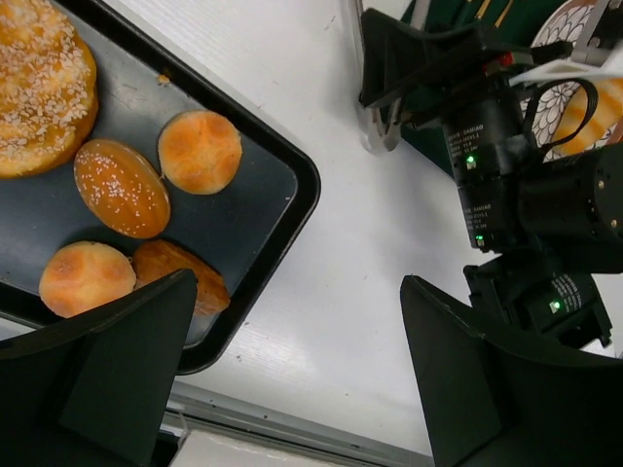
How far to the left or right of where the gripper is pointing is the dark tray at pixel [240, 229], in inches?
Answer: 2.5 in left
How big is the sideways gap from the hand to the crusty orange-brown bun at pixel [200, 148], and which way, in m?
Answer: 0.083 m left
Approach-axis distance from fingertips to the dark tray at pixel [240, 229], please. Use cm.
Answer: approx. 15.6 cm
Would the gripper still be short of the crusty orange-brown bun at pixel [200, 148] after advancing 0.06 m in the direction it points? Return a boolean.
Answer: true
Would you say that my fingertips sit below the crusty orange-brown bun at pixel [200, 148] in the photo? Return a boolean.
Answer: true
